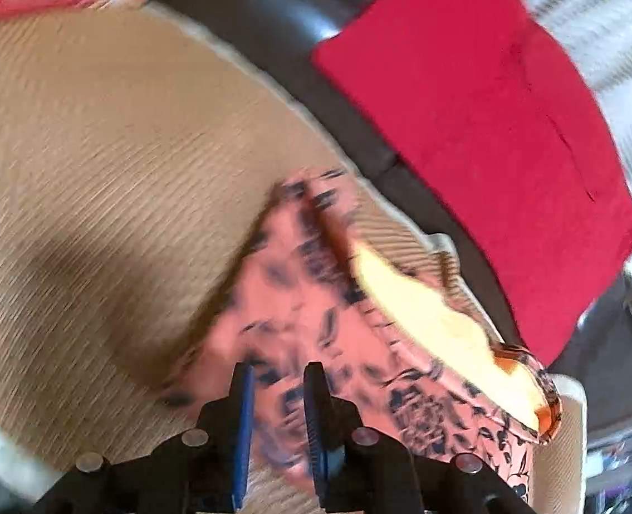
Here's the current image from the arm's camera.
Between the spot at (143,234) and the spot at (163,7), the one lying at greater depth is the spot at (163,7).
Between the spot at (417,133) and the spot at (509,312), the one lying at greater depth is the spot at (509,312).
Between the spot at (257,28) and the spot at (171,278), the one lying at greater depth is the spot at (257,28).
